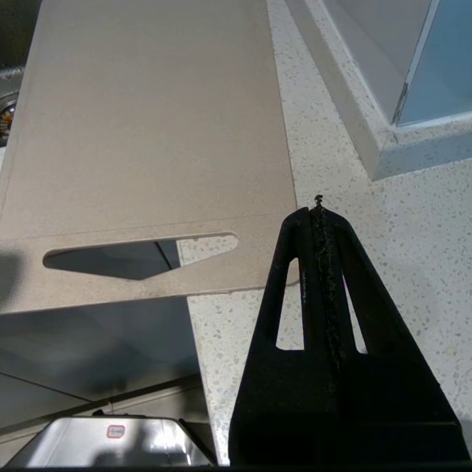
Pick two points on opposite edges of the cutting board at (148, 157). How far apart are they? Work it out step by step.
Actual span: about 22.9 cm
Opposite edges: (5, 157), (288, 157)
Apparent span = 288 - 5 = 283 px
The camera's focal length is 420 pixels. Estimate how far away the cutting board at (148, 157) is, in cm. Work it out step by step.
Distance from the camera = focal length * actual span / apparent span = 420 * 22.9 / 283 = 34.0 cm
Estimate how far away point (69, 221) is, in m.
0.31
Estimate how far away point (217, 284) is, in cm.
30.0
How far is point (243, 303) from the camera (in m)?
0.30
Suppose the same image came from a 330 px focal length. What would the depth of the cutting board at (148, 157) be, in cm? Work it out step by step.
Distance from the camera = focal length * actual span / apparent span = 330 * 22.9 / 283 = 26.7 cm
